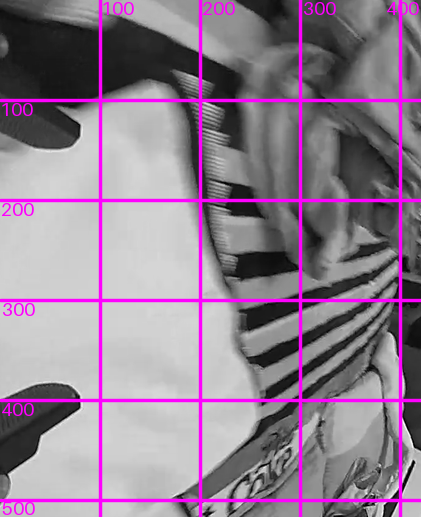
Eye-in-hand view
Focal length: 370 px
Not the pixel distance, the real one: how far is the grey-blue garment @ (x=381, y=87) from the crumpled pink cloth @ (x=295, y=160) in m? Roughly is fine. 0.12 meters
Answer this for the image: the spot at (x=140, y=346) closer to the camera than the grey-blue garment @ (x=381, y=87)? yes
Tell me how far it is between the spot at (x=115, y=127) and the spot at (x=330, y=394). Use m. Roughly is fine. 0.78 meters
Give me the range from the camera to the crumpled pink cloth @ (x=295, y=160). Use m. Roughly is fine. 0.37 meters
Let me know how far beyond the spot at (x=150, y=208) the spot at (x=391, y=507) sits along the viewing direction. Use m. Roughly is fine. 0.69 meters
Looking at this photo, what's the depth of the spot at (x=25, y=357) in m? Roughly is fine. 0.20 meters
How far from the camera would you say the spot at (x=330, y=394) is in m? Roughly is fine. 0.80 meters
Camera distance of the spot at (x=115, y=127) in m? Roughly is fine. 0.22 meters
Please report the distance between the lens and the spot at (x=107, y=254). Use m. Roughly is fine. 0.24 meters
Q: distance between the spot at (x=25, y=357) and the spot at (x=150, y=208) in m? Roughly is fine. 0.13 meters
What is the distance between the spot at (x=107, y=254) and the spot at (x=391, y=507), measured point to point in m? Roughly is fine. 1.30 meters
